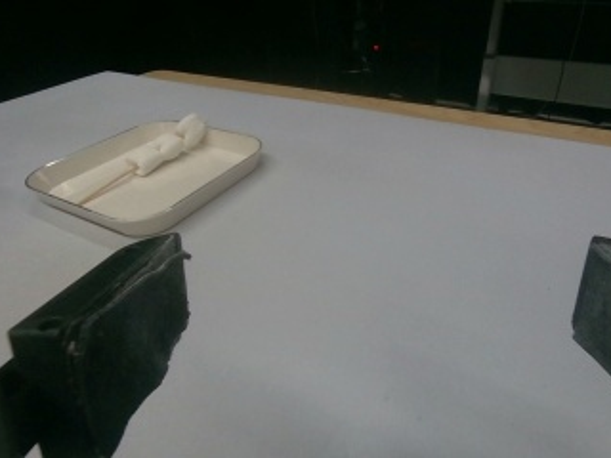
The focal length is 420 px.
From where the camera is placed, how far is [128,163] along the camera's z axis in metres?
0.39

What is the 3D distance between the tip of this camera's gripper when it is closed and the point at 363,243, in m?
0.16

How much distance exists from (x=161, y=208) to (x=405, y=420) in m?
0.23

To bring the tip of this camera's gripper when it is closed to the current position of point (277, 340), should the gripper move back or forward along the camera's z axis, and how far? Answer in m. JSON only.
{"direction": "forward", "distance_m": 0.102}

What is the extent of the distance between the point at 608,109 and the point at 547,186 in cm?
153.1

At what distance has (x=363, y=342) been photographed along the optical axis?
8.16 inches

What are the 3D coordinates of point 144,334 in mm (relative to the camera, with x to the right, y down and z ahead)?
(-27, 18, 73)

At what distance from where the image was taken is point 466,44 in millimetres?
1610

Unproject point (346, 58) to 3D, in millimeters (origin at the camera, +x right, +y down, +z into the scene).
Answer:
(184, -756, 1822)

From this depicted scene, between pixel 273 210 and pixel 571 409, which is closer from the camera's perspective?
pixel 571 409

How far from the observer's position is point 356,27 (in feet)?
6.20

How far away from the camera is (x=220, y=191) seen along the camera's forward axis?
0.33 meters

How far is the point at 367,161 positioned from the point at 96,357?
0.33 metres

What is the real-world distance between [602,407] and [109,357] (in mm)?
195

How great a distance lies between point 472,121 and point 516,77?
136.4 centimetres

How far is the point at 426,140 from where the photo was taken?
39.4cm

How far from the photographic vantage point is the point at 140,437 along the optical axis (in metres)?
0.18

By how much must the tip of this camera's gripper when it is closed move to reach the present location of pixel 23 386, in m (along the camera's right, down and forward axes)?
(-0.056, 0.015, -0.052)

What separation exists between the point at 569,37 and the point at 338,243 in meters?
1.62

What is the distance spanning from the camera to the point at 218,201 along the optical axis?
330 mm

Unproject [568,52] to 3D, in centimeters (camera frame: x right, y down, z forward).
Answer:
(95.8, -64.6, 143.3)

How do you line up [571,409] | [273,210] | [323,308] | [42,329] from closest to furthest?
1. [42,329]
2. [571,409]
3. [323,308]
4. [273,210]

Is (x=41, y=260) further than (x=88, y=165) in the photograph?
No

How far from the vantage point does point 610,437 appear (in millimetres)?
156

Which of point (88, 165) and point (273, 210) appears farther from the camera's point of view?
point (88, 165)

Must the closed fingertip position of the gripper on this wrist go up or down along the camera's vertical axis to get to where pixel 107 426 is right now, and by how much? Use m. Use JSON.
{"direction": "down", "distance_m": 0.023}

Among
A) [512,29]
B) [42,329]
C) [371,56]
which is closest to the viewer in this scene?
[42,329]
